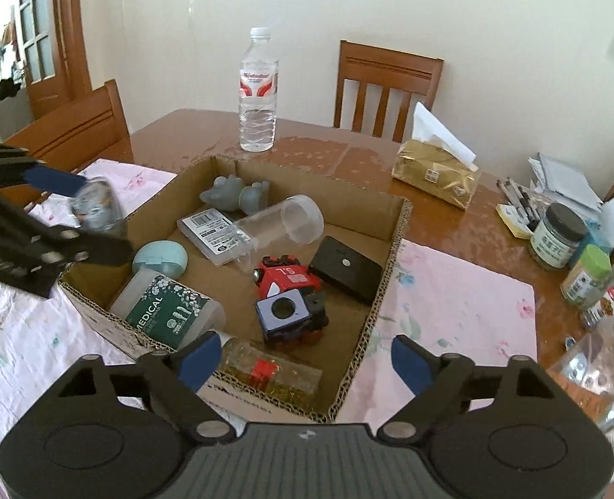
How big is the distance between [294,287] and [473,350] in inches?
7.37

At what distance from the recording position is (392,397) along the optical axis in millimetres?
235

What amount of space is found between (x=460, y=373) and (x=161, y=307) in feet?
0.712

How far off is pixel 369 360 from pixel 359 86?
3.561 ft

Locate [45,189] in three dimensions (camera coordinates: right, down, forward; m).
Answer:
(-0.192, -0.047, 0.169)

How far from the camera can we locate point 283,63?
1149 mm

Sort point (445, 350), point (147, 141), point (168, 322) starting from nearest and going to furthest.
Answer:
point (168, 322), point (445, 350), point (147, 141)

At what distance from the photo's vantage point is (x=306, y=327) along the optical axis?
0.223m

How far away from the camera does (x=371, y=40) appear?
97.8 centimetres

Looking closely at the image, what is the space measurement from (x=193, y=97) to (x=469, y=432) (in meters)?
1.679

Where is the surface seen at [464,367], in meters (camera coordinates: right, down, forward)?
(0.047, 0.035, 0.082)

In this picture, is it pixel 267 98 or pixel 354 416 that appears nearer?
pixel 354 416

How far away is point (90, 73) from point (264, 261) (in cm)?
209.1

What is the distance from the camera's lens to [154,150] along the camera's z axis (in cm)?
54.4

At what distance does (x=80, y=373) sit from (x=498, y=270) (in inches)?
16.66

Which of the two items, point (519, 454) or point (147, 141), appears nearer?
point (519, 454)

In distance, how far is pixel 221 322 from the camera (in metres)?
0.245

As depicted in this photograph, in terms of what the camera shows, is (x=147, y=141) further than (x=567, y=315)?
Yes

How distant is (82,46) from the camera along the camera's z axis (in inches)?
48.71

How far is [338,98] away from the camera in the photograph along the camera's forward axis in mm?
1094

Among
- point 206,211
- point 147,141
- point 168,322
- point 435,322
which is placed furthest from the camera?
point 147,141

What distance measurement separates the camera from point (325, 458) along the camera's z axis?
0.154 feet

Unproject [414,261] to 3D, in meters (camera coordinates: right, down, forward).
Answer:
(0.126, 0.013, 0.354)
